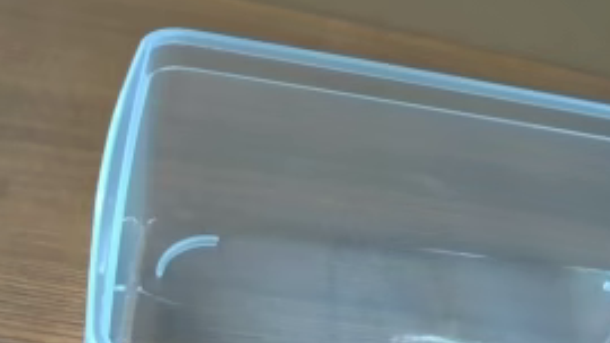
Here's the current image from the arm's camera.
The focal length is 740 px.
Input: For this image, determine the depth of the spot at (x=563, y=122). Measure in millimeters. Number only.
Output: 328
Input: Tell me the distance from the viewpoint to the spot at (x=378, y=136). Measure in millimeters. Number only.
Output: 329
Input: Could you figure out which of the spot at (x=538, y=296) and the spot at (x=281, y=335) is farther away?
Output: spot at (x=538, y=296)
